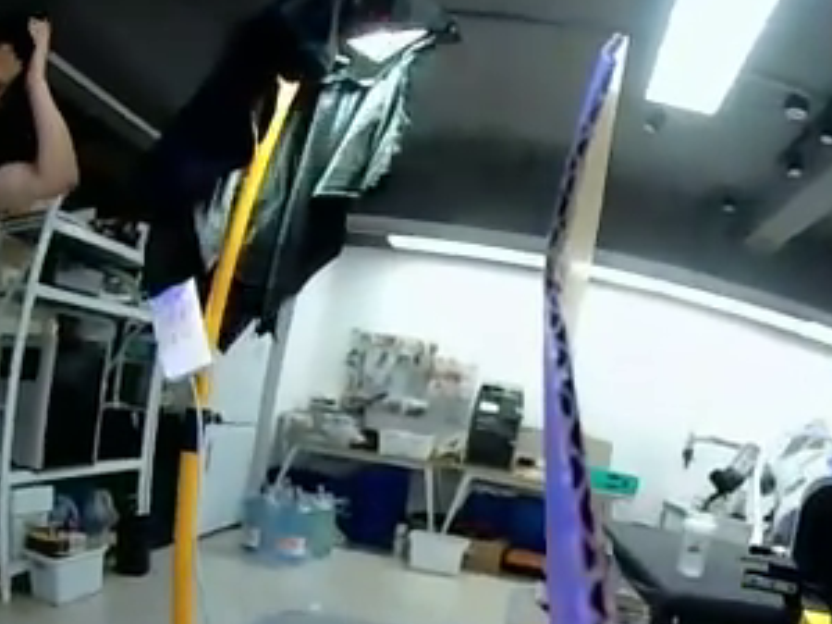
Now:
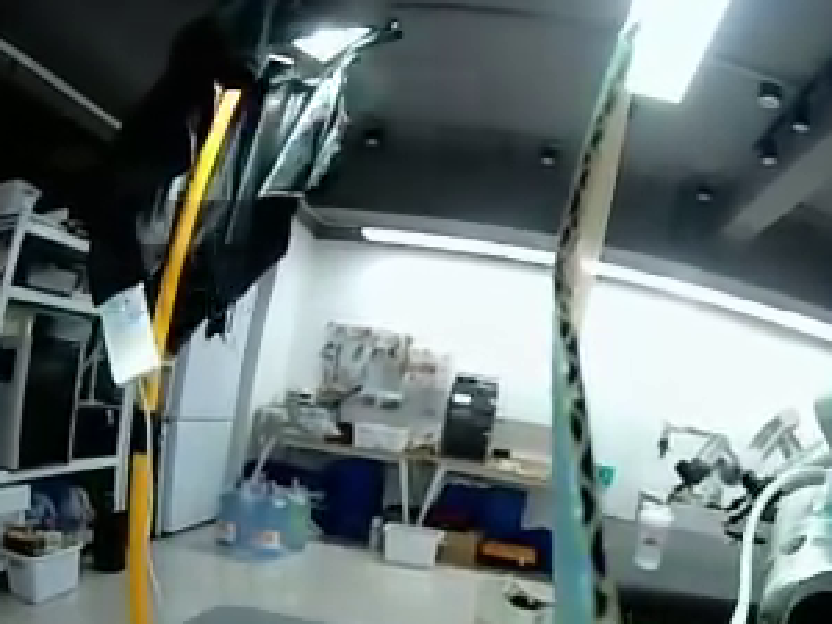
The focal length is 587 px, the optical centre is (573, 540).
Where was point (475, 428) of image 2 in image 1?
[501, 436]
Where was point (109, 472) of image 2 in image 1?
[133, 475]
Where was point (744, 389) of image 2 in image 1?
[767, 399]
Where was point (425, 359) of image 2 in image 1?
[451, 367]
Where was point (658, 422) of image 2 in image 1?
[682, 433]
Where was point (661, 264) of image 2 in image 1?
[686, 275]
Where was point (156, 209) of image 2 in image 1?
[214, 202]
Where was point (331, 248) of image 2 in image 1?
[356, 254]
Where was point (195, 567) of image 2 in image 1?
[219, 572]
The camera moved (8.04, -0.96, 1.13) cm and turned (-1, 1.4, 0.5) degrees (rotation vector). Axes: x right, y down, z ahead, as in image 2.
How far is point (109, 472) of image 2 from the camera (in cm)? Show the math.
Same point in image 1: (133, 475)
Lens distortion: too large to triangulate
Depth ≈ 266.9 cm
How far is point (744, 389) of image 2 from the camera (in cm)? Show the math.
Same point in image 1: (767, 399)
Lens distortion: too large to triangulate
Depth ≈ 494.8 cm
